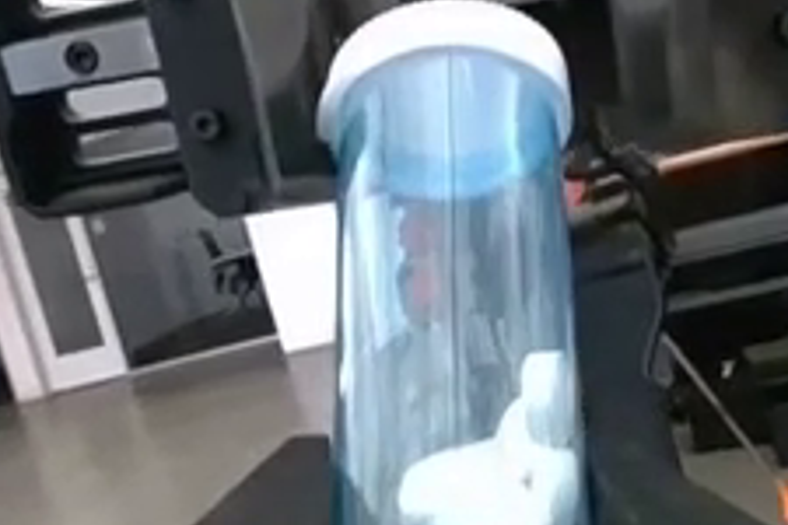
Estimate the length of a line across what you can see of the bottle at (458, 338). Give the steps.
Actual span ≈ 2.2 cm
Opposite edges: (338, 341), (573, 337)
Span in the image = √((573 − 338)² + (341 − 337)²) = 235 px
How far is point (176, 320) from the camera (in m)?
5.446
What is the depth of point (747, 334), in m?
4.001
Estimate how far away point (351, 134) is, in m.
0.119
